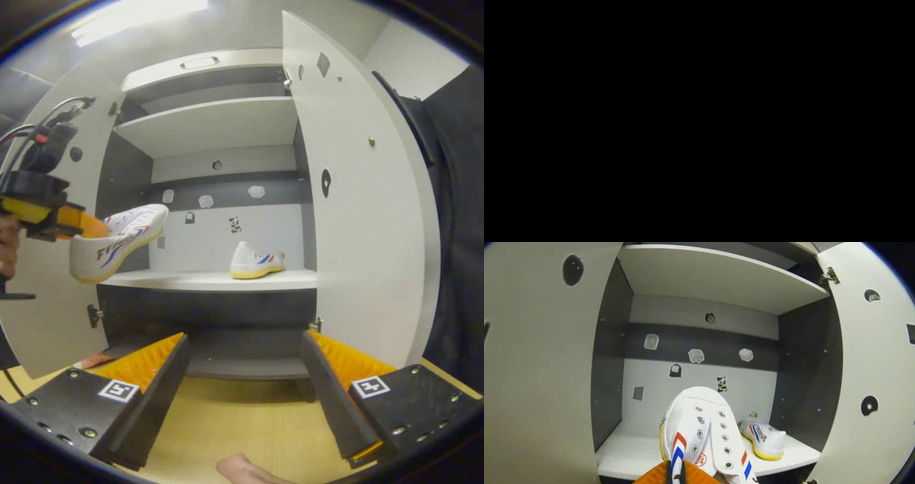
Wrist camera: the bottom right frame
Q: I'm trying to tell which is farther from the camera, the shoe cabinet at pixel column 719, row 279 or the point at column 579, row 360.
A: shoe cabinet at pixel column 719, row 279
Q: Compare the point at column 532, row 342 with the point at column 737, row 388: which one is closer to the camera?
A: point at column 532, row 342
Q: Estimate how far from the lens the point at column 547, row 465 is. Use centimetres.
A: 7.8
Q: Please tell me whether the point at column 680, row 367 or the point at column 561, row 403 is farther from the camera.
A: point at column 680, row 367
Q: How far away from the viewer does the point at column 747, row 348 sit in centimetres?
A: 53.6
